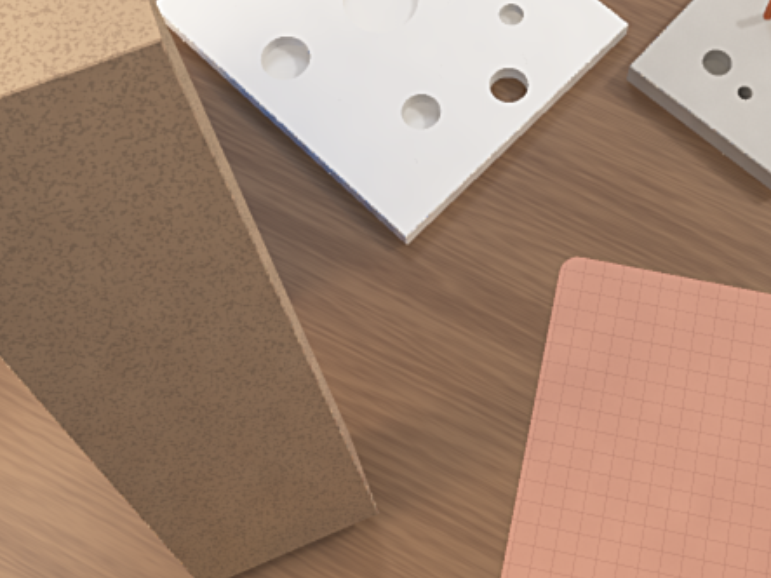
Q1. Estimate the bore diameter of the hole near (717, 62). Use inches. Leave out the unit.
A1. 0.5

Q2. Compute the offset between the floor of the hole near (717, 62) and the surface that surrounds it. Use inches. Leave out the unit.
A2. 0.4

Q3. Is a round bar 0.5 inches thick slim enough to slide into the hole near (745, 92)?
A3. No.

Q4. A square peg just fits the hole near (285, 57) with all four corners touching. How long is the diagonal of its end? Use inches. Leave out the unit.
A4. 0.9

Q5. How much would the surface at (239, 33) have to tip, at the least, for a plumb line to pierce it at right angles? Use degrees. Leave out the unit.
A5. 0

